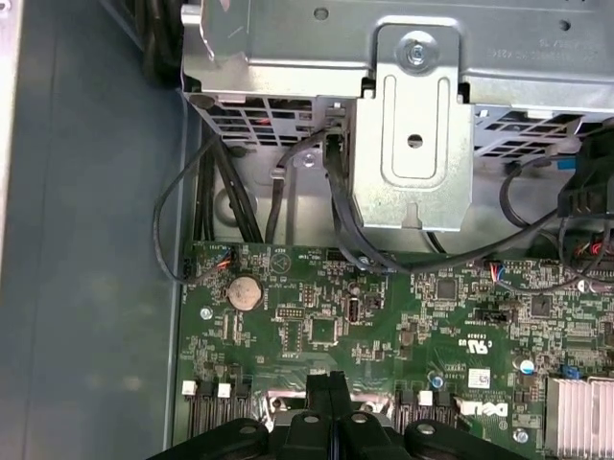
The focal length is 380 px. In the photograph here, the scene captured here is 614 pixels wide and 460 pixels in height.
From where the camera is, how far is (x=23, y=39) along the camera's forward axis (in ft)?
0.321

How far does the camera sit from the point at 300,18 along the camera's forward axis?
15.5 cm

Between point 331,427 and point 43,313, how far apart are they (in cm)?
8.9

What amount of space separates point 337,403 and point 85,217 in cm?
10.6

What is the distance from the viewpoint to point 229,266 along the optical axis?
0.234 meters

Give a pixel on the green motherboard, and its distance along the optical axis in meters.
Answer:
(316,332), 0.232 meters

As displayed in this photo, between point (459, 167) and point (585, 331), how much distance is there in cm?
15.9

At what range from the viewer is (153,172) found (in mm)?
190

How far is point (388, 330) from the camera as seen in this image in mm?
232

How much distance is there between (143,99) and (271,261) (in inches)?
4.44

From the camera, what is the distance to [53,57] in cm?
11.0

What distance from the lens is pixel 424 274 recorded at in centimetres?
23.3

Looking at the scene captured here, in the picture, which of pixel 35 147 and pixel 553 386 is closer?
pixel 35 147

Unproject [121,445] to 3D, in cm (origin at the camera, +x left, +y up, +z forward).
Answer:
(8.3, -9.5, 16.9)

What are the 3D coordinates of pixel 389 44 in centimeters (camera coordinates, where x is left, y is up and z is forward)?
(-3.5, 7.7, 15.4)

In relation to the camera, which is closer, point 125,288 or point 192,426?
point 125,288

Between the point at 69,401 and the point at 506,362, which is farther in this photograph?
the point at 506,362

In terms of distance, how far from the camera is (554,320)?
0.230 m
